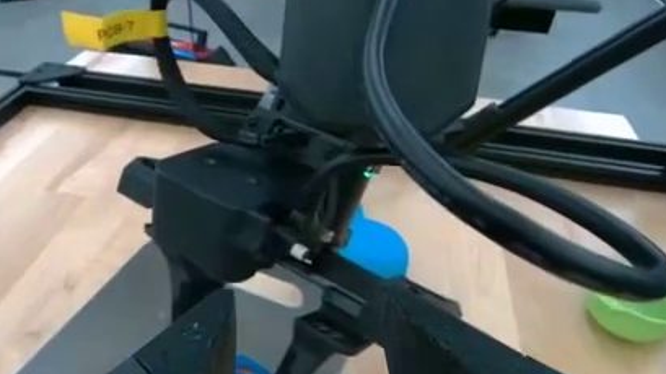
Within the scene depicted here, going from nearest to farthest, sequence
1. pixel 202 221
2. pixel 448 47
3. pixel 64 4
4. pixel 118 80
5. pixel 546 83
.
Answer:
pixel 448 47
pixel 202 221
pixel 546 83
pixel 118 80
pixel 64 4

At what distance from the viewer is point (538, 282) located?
44.0cm

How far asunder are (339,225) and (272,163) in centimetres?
4.4

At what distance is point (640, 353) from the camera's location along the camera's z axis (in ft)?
1.272

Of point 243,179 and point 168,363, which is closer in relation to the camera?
point 168,363

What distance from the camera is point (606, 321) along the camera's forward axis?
391 millimetres

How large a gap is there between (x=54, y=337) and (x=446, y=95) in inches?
8.52

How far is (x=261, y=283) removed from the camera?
0.331 meters

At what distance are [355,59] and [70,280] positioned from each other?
1.065 feet

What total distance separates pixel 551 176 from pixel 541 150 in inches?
1.30

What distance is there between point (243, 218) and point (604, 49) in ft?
1.470

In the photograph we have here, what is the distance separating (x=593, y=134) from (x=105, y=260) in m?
0.566

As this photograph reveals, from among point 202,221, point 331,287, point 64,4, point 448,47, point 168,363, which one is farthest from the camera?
point 64,4

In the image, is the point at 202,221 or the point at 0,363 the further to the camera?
the point at 0,363

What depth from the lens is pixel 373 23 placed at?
0.486ft

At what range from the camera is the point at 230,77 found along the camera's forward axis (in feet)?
2.252

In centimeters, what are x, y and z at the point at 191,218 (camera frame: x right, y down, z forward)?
(-5.1, 1.1, 18.5)

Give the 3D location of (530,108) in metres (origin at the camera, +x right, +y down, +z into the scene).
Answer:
(0.185, -0.074, 0.539)

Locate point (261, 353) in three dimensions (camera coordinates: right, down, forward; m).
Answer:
(-0.044, 0.101, 0.311)

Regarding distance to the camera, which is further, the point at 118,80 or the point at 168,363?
the point at 118,80

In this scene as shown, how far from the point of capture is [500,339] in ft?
1.261

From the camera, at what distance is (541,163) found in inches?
22.48

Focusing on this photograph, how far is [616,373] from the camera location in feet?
1.217
